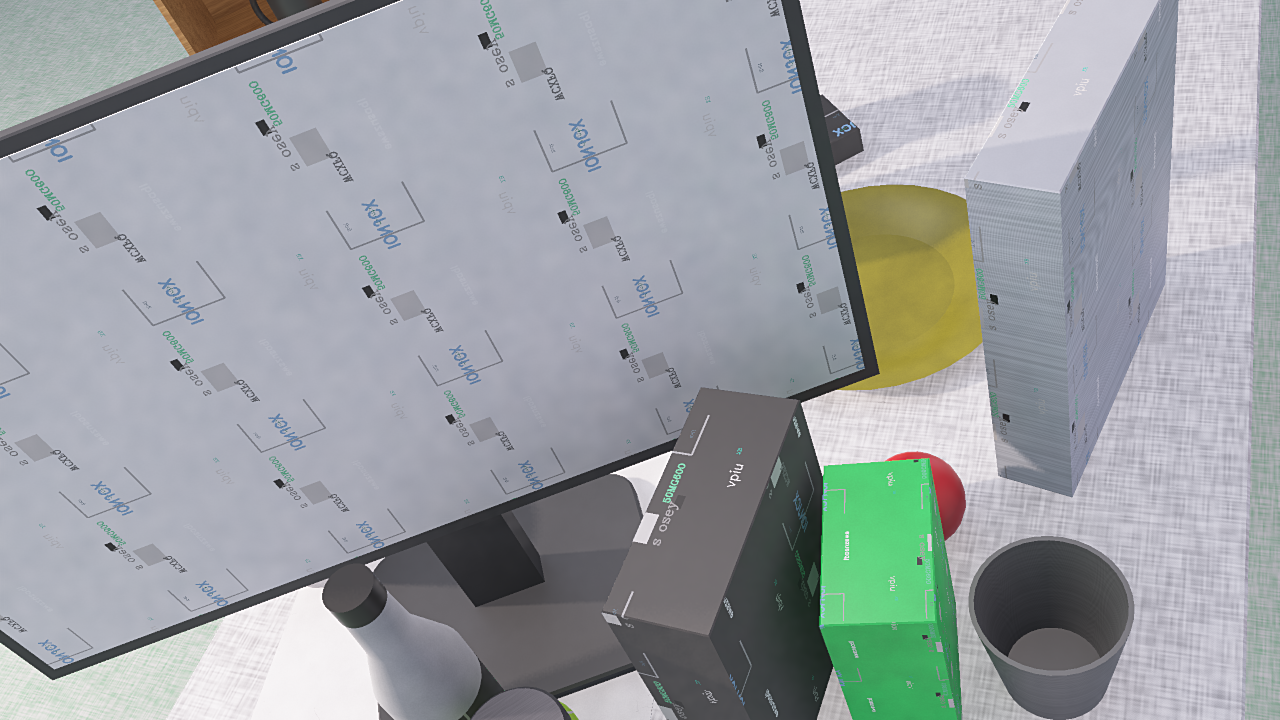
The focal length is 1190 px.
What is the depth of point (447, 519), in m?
0.790
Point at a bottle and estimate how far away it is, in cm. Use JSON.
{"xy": [408, 652], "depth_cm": 66.7}
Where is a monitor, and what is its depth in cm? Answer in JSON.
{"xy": [402, 313], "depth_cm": 66.2}
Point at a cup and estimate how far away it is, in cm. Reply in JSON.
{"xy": [1052, 622], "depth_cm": 74.9}
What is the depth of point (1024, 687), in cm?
68.4
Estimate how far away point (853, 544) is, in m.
0.647
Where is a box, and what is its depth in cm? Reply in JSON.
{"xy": [730, 568], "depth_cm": 60.3}
